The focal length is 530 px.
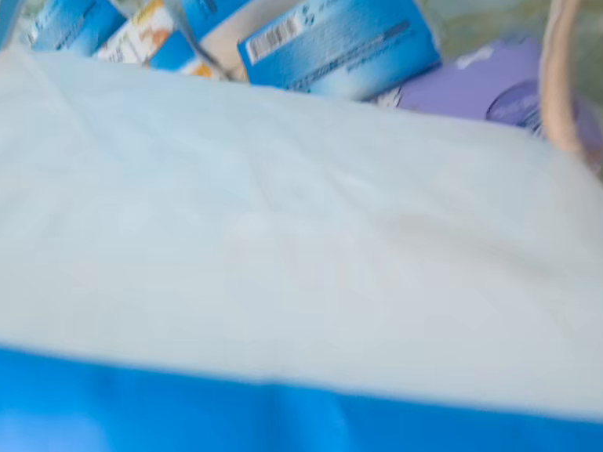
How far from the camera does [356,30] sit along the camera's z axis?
381 mm

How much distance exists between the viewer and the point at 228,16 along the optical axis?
43.1 centimetres

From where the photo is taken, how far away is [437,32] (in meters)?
0.432

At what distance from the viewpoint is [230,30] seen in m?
0.440

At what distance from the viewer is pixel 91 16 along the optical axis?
463 millimetres

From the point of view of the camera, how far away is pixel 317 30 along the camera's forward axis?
393 mm

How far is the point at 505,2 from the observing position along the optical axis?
423 millimetres

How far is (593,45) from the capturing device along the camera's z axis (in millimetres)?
402

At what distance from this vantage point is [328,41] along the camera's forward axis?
38.7 cm
